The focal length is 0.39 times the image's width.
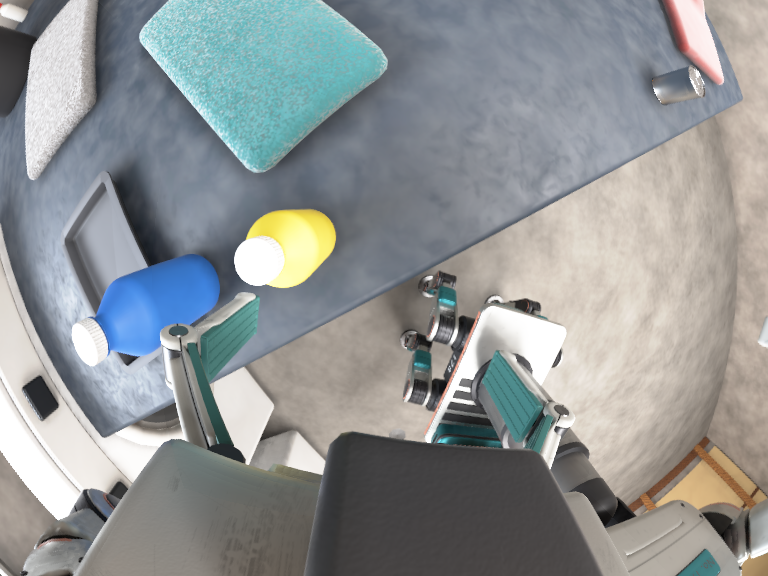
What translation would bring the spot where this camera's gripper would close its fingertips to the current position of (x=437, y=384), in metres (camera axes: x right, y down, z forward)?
(0.168, 0.263, 0.694)

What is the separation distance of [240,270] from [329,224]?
0.521ft

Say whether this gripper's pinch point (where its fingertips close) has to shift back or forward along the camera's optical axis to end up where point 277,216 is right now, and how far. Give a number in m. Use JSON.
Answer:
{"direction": "forward", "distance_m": 0.062}

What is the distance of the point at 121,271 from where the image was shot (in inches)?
14.20

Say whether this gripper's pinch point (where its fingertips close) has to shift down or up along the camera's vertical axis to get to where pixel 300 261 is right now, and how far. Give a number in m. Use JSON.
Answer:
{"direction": "up", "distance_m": 0.054}

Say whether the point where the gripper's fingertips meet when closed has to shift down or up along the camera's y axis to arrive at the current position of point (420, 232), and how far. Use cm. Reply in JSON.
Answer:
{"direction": "up", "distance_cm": 10.3}

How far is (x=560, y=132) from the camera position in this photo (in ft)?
1.092

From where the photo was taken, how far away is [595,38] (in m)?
0.281

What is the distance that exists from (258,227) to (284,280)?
0.050m

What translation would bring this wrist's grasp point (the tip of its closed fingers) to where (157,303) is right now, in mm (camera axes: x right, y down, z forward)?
(-225, -17, 68)

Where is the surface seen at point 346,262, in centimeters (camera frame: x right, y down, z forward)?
(-4.8, -3.3, 37.6)

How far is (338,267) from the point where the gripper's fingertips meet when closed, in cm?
22.2

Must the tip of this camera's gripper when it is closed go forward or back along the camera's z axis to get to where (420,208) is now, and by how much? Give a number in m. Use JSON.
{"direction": "forward", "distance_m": 0.191}

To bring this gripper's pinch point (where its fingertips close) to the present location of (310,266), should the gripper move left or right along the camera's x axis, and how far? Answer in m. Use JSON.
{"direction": "left", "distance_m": 0.059}

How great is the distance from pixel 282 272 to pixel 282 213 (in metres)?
0.052

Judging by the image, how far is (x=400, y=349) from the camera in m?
1.349

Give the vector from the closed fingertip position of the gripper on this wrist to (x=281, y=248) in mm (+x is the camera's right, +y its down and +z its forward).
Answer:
(-71, -61, 38)

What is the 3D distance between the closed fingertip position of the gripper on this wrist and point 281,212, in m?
0.144

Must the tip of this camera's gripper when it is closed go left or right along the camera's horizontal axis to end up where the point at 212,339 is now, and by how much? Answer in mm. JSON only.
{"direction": "left", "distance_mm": 68}

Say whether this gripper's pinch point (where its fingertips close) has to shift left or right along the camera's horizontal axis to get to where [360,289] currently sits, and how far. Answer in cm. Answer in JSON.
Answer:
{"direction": "left", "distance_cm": 2.7}
